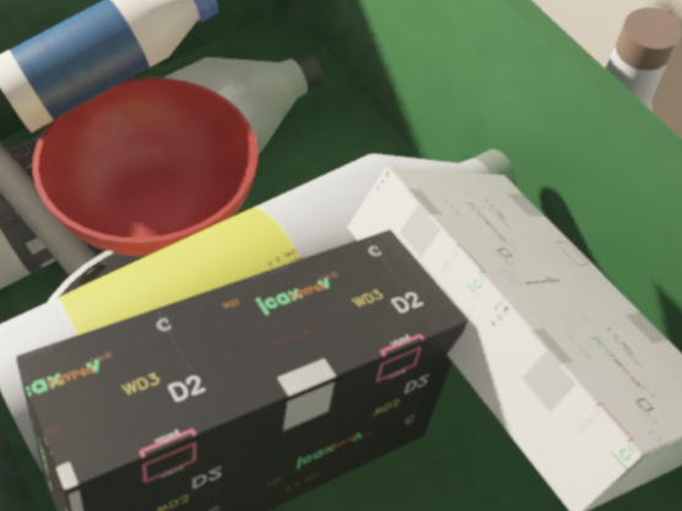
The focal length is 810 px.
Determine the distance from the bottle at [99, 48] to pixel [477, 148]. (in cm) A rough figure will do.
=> 26
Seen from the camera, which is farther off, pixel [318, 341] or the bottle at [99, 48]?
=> bottle at [99, 48]
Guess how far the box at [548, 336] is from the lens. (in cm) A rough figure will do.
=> 33
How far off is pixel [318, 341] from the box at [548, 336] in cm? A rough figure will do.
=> 9
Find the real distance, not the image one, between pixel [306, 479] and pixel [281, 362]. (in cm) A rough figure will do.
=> 8
